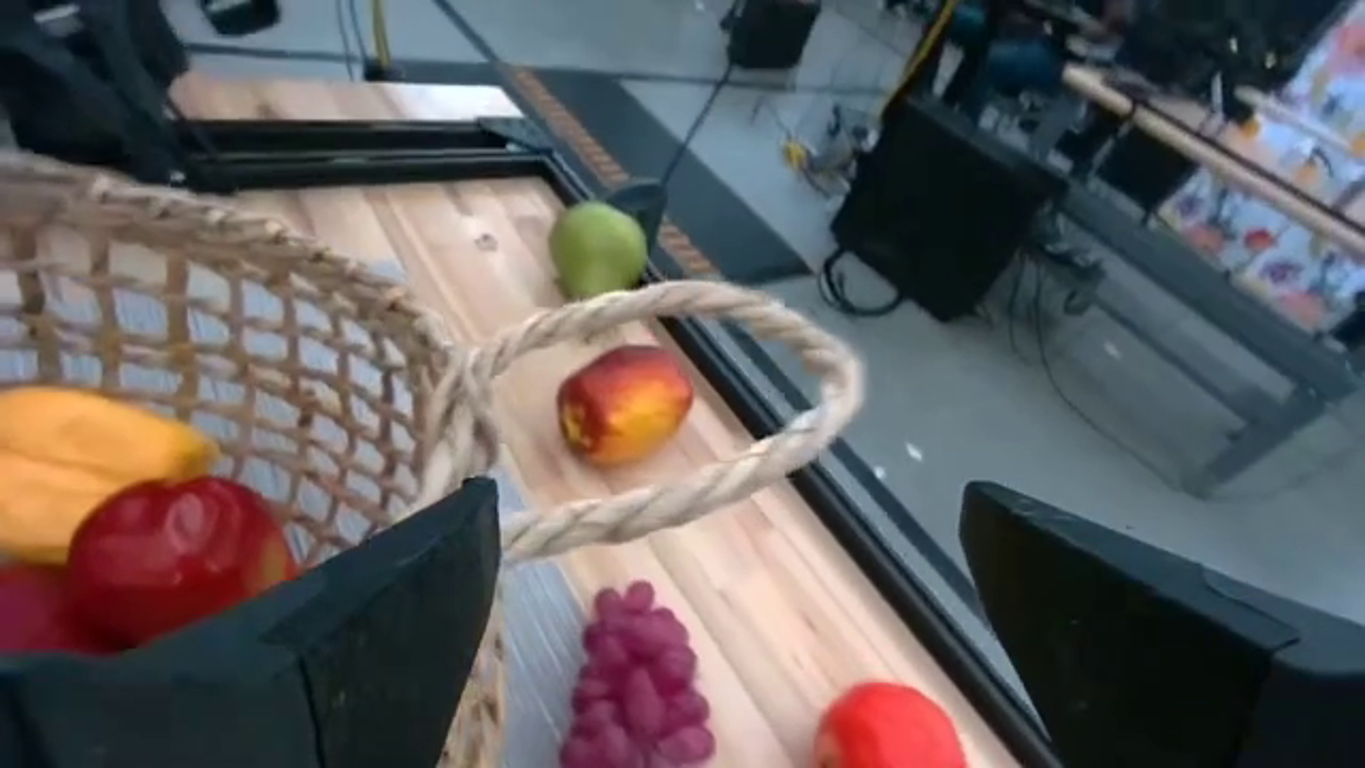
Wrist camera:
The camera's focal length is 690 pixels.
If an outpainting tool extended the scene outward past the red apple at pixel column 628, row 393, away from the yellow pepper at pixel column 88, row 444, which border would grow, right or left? right
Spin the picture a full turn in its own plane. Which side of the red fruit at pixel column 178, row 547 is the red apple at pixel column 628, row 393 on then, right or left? right
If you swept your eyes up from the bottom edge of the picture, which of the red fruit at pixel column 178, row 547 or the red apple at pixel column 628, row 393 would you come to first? the red fruit
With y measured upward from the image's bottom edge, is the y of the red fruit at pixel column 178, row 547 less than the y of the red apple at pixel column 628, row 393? yes
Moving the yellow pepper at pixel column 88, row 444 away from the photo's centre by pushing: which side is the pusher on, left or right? right
